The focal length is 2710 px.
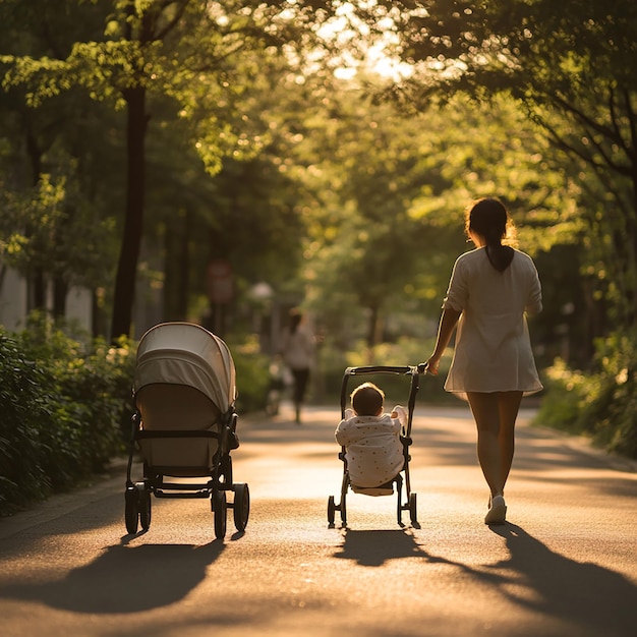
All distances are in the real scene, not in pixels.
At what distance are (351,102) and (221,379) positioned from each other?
34967 mm

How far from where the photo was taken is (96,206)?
41.7 metres

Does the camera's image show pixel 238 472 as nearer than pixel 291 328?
Yes

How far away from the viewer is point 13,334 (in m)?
21.5

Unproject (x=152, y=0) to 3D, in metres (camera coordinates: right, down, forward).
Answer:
(-1.64, -3.13, 26.65)

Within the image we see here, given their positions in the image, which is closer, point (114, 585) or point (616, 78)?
point (114, 585)

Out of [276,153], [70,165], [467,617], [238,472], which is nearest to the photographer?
[467,617]

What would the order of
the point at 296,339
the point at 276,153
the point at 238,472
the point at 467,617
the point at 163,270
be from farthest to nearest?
1. the point at 163,270
2. the point at 276,153
3. the point at 296,339
4. the point at 238,472
5. the point at 467,617

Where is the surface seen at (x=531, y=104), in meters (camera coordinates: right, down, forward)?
(2.33, -2.34, 29.55)

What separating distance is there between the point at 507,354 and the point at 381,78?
3373 cm

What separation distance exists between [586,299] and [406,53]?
1667 inches

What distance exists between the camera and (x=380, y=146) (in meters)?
49.8

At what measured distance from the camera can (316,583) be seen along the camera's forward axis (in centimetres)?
1228

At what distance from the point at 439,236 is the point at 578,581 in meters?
66.3

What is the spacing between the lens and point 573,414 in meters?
44.5

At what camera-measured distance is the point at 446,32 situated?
2579 centimetres

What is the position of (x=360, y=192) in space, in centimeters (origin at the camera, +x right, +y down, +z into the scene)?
(103, -306, 6595)

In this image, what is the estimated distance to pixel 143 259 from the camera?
177 feet

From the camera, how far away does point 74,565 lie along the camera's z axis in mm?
13526

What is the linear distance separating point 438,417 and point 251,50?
1020 inches

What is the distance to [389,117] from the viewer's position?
49.9m

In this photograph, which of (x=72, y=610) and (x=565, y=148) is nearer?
(x=72, y=610)

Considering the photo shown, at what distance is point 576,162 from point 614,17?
65.2 feet
